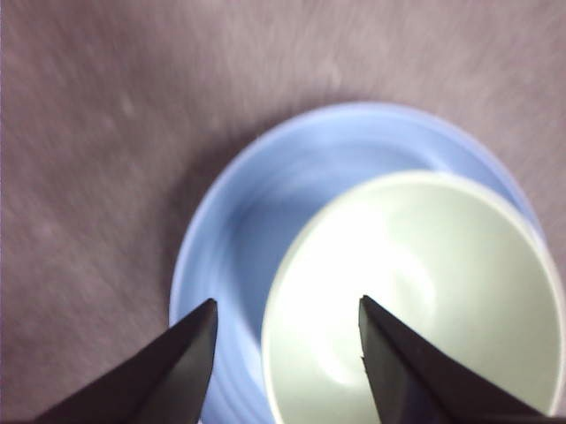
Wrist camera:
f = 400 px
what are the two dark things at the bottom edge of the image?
gripper fingers
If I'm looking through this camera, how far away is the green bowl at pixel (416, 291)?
Roughly 221 mm from the viewpoint.
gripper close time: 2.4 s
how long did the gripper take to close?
The gripper took 2.4 s to close.
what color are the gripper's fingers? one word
black
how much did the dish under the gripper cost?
Can't tell the price from a photo.
